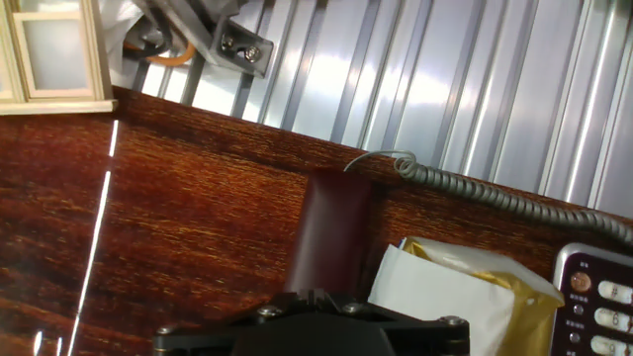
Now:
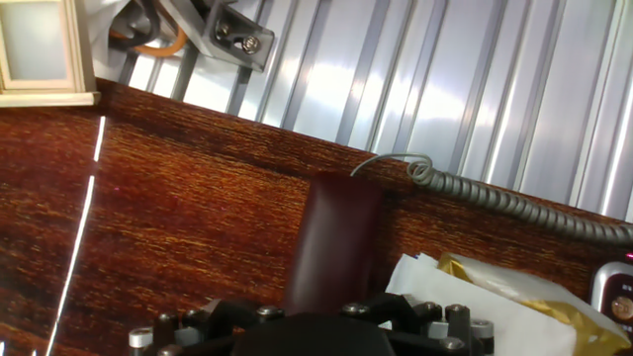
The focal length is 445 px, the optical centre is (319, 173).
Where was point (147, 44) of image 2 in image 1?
[159, 55]
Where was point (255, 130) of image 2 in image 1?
[258, 130]
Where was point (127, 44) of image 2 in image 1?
[139, 54]
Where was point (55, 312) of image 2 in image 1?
[79, 296]
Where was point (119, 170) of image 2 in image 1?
[135, 169]
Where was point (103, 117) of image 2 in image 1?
[118, 120]
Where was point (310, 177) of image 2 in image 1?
[307, 172]
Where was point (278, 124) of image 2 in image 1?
[279, 122]
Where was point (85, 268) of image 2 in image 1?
[107, 256]
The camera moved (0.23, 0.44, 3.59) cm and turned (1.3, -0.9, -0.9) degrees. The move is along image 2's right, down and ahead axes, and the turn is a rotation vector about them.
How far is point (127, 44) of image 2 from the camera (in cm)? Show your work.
In image 1: (139, 54)
Lens distortion: small
Corrected for the turn = (139, 54) rotated by (-1.3, 0.9, 0.9) degrees = (150, 63)
Disparity in x = 150 - 127 = 23 px
Pixels from centre = 150 - 319 = -169 px
Depth = (focal length · move right - pixels from centre · move ahead) / disparity = (445 · 0.23 - (-169) · 3.59) / 23 = (102.35 - (-606.71)) / 23 = 709.06 / 23 = 30.8 cm
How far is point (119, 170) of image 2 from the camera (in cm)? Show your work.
In image 1: (135, 169)
Lens distortion: small
Corrected for the turn = (135, 169) rotated by (-1.3, 0.9, 0.9) degrees = (143, 176)
Disparity in x = 143 - 119 = 24 px
Pixels from centre = 143 - 319 = -176 px
Depth = (focal length · move right - pixels from centre · move ahead) / disparity = (445 · 0.23 - (-176) · 3.59) / 24 = (102.35 - (-631.84)) / 24 = 734.19 / 24 = 30.6 cm
